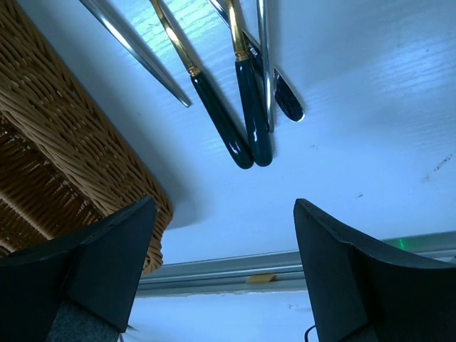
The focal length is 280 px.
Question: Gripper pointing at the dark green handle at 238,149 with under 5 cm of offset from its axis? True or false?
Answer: True

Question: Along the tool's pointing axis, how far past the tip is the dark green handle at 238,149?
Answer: 0.070 m

